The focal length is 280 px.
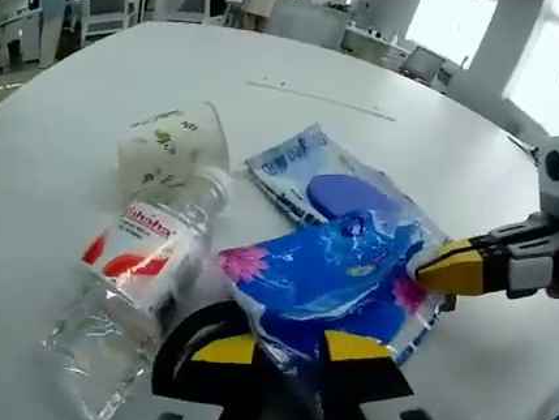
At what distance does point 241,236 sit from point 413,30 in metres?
4.811

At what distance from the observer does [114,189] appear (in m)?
0.205

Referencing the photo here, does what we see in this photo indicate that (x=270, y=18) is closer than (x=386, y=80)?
No

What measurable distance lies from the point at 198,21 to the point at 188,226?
8.418 feet

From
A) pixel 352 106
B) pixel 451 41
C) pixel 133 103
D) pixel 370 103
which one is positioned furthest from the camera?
pixel 451 41

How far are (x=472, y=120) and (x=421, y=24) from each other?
12.322 ft

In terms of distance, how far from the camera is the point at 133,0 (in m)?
2.237

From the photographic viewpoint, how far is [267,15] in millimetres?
2131

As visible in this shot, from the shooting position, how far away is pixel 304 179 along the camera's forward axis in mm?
260

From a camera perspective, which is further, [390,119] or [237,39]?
[237,39]

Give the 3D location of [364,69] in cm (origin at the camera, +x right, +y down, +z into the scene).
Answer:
(27.2, -45.9, 78.5)

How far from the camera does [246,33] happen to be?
2.633 feet

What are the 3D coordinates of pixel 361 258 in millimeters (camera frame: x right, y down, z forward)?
(48, 28, 154)

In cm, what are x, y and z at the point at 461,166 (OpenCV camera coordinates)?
(34.6, -8.4, 43.6)

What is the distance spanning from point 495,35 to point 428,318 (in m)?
3.365

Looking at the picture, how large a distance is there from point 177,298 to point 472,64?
3.498m

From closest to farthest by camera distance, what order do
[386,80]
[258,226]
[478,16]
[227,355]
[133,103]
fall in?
[227,355] → [258,226] → [133,103] → [386,80] → [478,16]

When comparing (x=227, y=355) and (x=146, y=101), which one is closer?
(x=227, y=355)

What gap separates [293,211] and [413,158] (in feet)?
0.866

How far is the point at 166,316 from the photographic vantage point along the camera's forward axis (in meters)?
0.118

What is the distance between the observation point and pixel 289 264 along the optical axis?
140 mm

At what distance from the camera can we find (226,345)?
98 mm

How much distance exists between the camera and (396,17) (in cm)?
375.1
